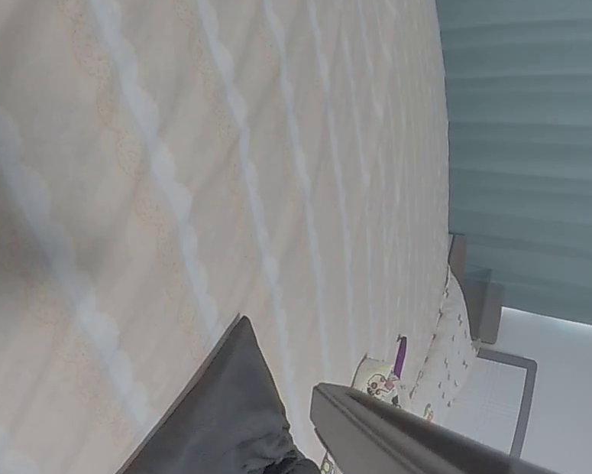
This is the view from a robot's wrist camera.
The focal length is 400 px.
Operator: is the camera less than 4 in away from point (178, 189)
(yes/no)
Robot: No
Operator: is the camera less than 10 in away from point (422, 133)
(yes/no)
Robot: No
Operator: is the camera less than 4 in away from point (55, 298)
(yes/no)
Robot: No
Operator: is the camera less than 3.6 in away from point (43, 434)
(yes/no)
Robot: No
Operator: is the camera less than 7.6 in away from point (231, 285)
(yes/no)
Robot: No
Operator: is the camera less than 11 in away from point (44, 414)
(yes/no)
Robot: Yes
